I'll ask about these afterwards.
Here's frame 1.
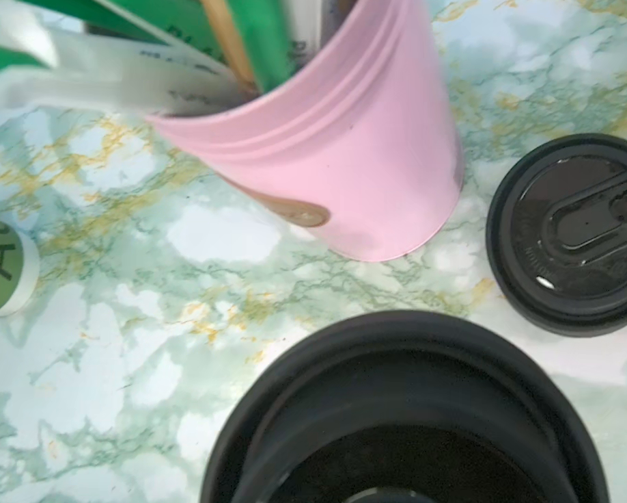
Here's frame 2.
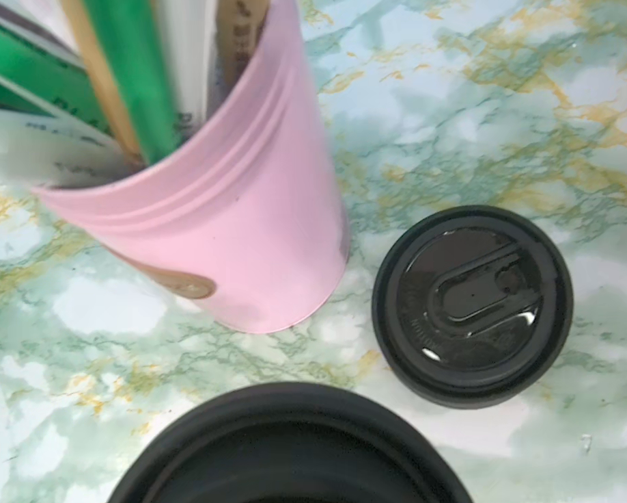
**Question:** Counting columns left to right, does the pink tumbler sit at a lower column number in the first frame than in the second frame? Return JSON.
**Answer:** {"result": "no"}

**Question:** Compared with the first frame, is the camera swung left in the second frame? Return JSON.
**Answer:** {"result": "no"}

